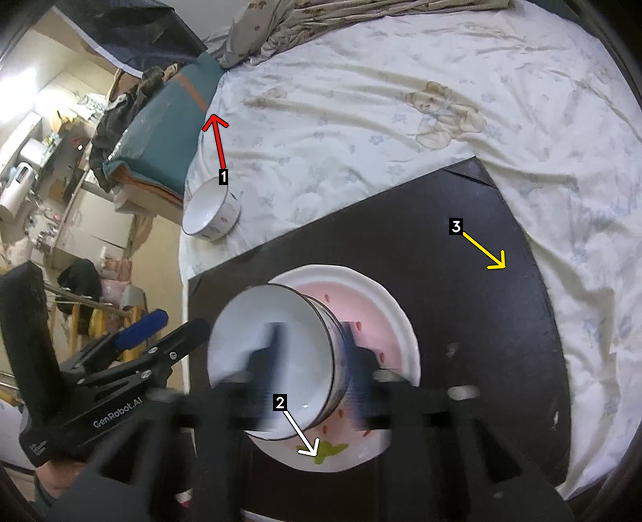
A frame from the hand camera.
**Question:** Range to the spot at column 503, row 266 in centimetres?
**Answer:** 18.5

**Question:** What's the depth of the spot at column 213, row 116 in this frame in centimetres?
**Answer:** 62.0

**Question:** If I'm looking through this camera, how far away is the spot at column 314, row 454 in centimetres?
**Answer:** 17.8

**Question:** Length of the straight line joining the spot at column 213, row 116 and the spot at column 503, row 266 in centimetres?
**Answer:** 80.6

